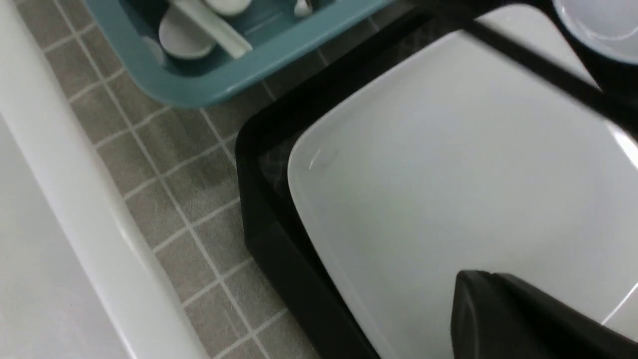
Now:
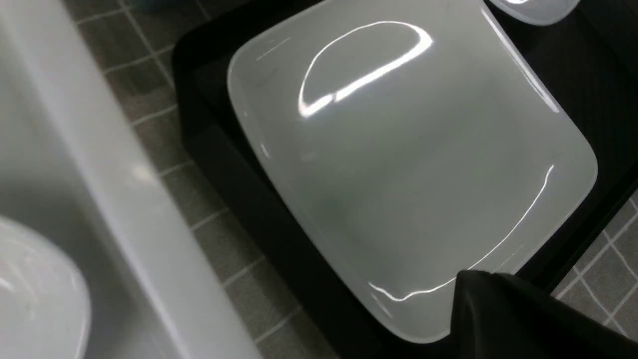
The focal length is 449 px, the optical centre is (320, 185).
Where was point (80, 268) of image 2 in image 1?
out of view
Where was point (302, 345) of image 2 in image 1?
out of view
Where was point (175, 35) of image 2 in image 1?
[242, 120]
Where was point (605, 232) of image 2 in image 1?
out of view
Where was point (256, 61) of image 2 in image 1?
[321, 146]
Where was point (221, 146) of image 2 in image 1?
[286, 241]
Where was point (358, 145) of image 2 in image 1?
[428, 227]
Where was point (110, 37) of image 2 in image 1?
[181, 129]
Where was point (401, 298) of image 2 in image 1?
out of view
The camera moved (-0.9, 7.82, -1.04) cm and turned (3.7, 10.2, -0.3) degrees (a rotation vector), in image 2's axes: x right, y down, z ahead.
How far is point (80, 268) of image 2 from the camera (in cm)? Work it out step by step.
In image 1: out of view, so can't triangulate
Depth ≈ 25.5 cm
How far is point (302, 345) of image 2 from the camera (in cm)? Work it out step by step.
In image 1: out of view, so can't triangulate
Depth ≈ 27.7 cm
